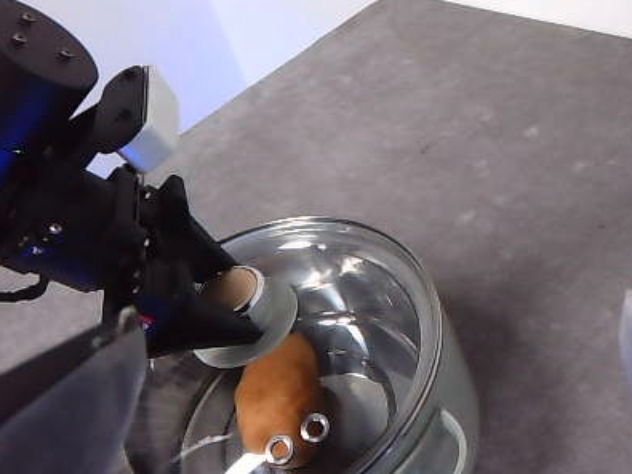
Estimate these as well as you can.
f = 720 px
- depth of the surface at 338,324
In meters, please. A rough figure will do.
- The depth is 0.58 meters.
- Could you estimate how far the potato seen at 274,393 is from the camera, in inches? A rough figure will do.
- Estimated at 19 inches.
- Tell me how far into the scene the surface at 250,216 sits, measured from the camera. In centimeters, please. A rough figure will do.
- That's 81 centimeters.
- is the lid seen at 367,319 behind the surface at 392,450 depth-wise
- Yes.
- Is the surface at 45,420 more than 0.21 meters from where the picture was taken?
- No.
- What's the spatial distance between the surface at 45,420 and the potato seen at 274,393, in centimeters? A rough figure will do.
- Estimated: 39 centimeters.
